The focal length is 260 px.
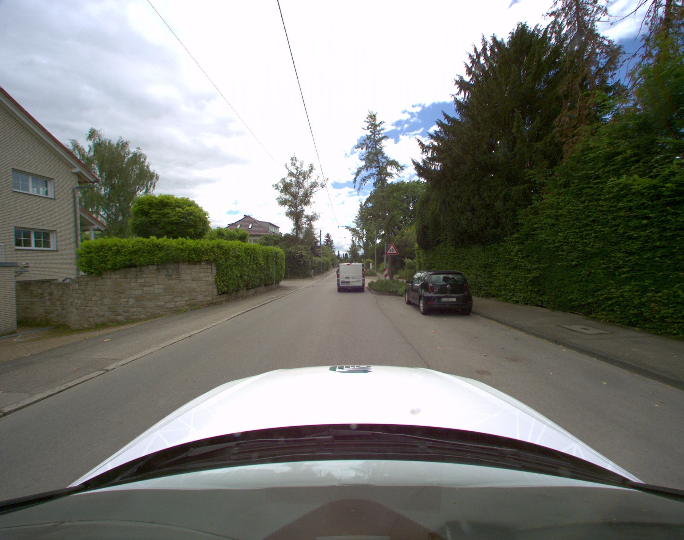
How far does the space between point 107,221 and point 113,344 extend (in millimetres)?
41781

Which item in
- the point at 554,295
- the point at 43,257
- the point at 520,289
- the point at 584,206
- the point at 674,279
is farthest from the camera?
the point at 43,257

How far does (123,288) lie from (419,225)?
1642 centimetres

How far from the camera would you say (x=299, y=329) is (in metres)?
6.65

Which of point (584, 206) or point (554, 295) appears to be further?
point (554, 295)

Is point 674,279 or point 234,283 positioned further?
point 234,283

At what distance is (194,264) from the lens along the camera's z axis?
415 inches

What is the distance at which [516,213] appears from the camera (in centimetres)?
898

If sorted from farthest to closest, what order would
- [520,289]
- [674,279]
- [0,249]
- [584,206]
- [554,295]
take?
[0,249]
[520,289]
[554,295]
[584,206]
[674,279]

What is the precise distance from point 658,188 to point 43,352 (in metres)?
12.2

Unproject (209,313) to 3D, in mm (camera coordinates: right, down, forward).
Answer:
(-5028, 1625, 9348)

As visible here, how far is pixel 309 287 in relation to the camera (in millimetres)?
22650

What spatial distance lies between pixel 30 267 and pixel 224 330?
1631 cm

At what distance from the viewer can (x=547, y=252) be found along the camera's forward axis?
7.61m

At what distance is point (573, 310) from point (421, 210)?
12.2 meters

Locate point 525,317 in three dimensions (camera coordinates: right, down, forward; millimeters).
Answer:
(4944, 1338, 7094)

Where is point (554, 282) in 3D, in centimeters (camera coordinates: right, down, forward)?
(603, 41, 742)

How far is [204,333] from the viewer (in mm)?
6670

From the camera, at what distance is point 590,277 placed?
630 cm

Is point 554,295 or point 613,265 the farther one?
point 554,295

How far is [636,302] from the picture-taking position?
5291 mm

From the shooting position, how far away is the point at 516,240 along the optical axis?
898cm

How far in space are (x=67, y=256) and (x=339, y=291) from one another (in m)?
17.3
